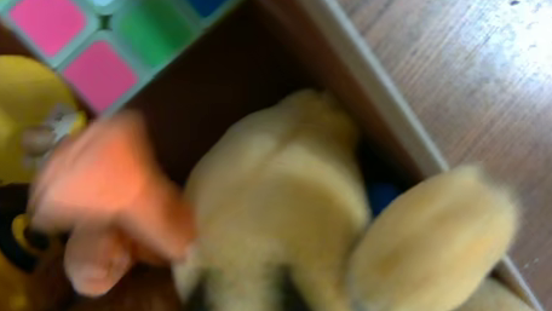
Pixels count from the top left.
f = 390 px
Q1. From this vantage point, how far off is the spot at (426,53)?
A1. 177 mm

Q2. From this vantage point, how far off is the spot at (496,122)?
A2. 191 mm

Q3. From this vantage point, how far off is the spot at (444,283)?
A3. 83 mm

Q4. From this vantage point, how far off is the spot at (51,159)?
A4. 99 mm

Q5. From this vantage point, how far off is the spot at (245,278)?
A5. 98 mm

